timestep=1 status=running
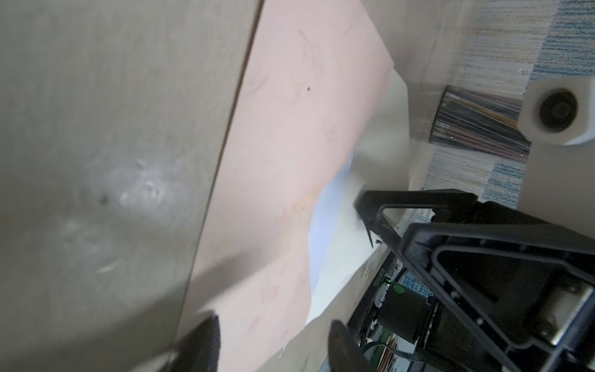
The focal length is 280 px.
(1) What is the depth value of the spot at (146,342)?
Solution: 7.1 cm
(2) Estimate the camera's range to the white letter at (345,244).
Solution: 19.1 cm
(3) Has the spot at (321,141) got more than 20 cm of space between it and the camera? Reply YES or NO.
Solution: NO
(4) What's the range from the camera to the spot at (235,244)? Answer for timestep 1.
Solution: 8.9 cm
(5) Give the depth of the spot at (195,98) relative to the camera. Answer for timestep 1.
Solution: 6.0 cm
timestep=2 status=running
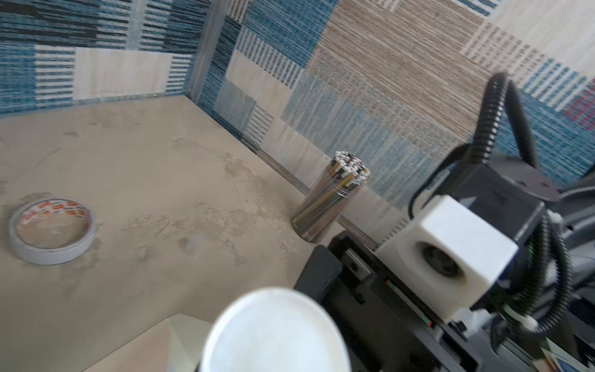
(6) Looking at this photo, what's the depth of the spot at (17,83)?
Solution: 45.2 cm
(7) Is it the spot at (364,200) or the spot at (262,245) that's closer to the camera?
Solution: the spot at (262,245)
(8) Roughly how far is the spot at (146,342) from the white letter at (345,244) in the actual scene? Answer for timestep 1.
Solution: 13.9 cm
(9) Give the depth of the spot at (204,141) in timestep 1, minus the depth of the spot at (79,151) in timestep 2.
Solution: -40.1 cm
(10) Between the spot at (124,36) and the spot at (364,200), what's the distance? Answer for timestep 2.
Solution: 68.9 cm
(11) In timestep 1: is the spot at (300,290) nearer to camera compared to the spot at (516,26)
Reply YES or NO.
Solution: YES
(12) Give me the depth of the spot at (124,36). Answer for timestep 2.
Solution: 57.8 cm
